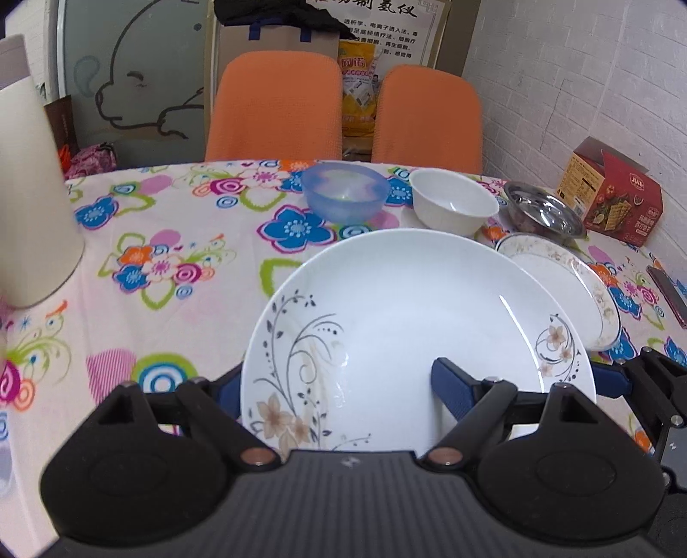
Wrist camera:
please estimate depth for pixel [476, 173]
941 millimetres

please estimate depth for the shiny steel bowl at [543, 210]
426 millimetres

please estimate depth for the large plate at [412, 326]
164 millimetres

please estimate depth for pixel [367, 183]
366 millimetres

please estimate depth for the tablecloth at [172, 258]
272 millimetres

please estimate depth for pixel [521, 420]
88 millimetres

